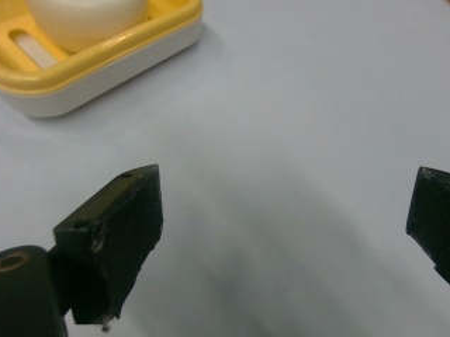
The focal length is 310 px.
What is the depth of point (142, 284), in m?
0.148
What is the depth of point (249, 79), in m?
0.224
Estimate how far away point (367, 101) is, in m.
0.243
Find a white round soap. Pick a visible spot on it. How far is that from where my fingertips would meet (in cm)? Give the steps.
Where the fingertips would meet: at (278, 186), depth ≈ 11.2 cm
White round soap: at (79, 23), depth ≈ 16.1 cm
Forward = object depth - fingertip depth = 16.1 - 11.2 = 4.9 cm
Right of the fingertips ≈ -10.1 cm
Down from the fingertips ≈ -8.4 cm
Distance = sqrt(forward^2 + right^2 + down^2) = sqrt(4.9^2 + (-10.1)^2 + (-8.4)^2) = 14.0 cm
